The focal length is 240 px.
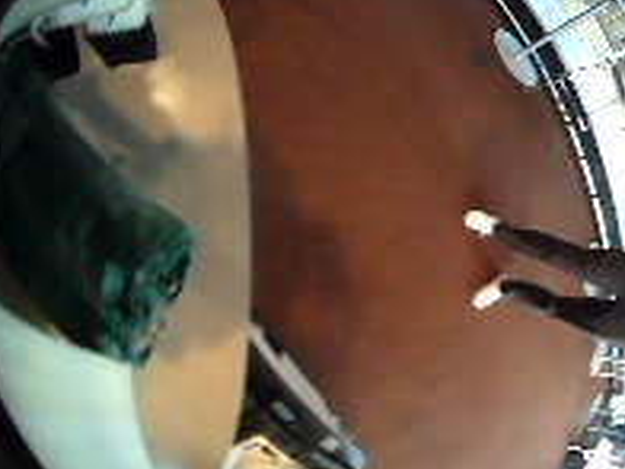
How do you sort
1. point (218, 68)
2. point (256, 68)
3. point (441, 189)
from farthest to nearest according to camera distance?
point (441, 189), point (256, 68), point (218, 68)

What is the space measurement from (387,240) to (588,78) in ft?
7.38

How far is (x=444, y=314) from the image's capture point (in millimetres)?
1096

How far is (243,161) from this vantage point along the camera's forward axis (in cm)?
19.9

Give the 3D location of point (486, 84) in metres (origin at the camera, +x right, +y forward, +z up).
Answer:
(1.174, 1.170, 1.063)

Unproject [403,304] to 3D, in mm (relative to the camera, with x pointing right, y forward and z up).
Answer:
(410, 1063, -343)

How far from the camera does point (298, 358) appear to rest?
39.30 inches

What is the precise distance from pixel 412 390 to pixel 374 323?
1.538 feet

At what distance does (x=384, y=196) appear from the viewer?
105.8 cm

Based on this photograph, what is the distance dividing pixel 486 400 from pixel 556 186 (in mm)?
1783

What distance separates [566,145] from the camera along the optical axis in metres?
1.32

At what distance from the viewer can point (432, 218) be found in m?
1.09

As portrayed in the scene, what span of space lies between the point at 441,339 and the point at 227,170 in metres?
1.30

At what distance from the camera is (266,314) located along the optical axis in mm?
982

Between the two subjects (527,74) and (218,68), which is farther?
(527,74)

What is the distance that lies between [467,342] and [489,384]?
1.453ft

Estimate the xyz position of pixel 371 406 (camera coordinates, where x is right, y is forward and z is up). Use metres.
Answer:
(0.230, 1.038, -0.862)

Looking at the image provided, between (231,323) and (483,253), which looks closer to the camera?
(231,323)

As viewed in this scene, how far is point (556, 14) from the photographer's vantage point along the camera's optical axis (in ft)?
2.50

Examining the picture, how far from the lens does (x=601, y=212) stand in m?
1.22

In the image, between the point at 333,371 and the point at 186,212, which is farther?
the point at 333,371

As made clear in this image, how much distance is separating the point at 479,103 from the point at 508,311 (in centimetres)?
141.1

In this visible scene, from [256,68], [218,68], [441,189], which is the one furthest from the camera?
[441,189]
